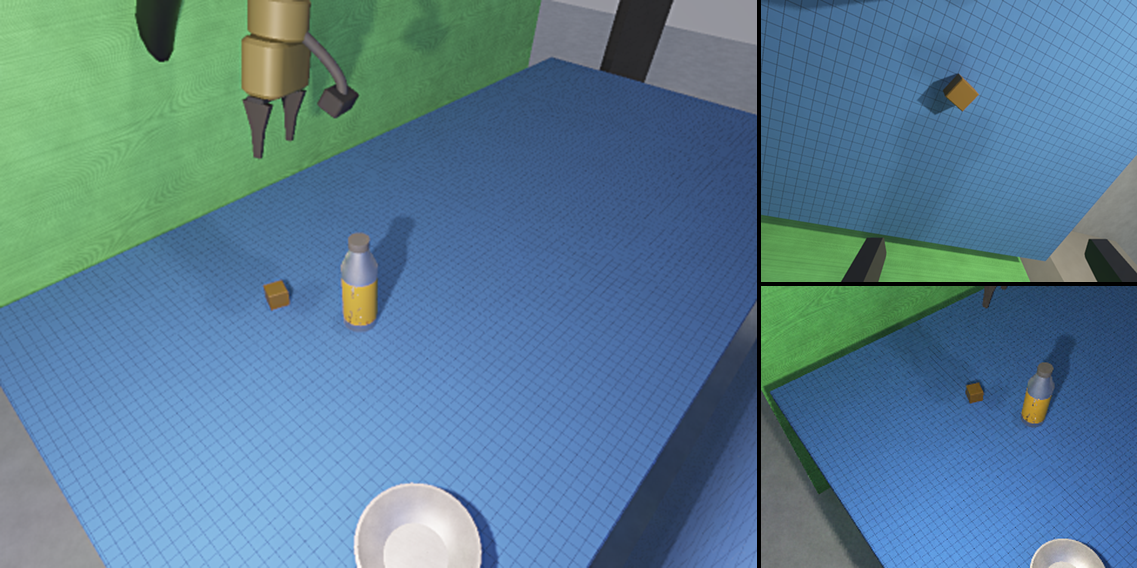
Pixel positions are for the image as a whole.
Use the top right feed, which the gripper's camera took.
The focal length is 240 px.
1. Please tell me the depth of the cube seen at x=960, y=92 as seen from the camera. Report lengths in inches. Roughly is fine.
12 inches
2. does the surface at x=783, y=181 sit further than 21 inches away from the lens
No
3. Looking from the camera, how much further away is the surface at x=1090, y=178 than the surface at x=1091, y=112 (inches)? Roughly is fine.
3 inches
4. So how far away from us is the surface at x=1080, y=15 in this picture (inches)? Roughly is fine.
12 inches
